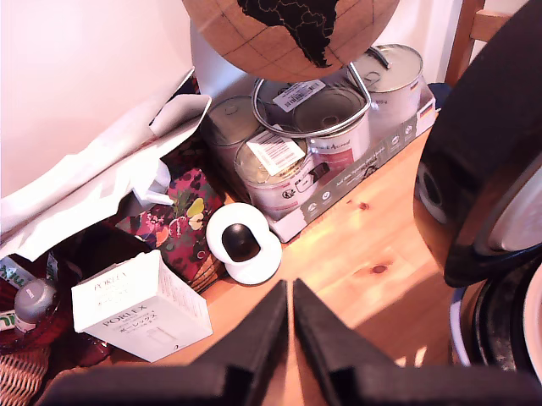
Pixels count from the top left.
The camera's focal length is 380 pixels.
What's the depth to the point at (522, 392), in mm? Answer in JSON.
Answer:
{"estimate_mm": 51}
If I'm looking through this camera, how far away is the point at (124, 386), in mm? Answer in JSON.
Answer:
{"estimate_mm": 55}
depth check: the point at (305, 356) vs the point at (458, 271), which is farther
Answer in JSON.
Answer:
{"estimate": "point at (458, 271)"}
Estimate the camera's range to the point at (520, 324). Report lengths in mm. Answer in JSON.
Answer:
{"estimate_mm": 239}
Which has more distance from the camera: the point at (327, 393) or the point at (527, 30)? Answer in JSON.
Answer:
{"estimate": "point at (527, 30)"}
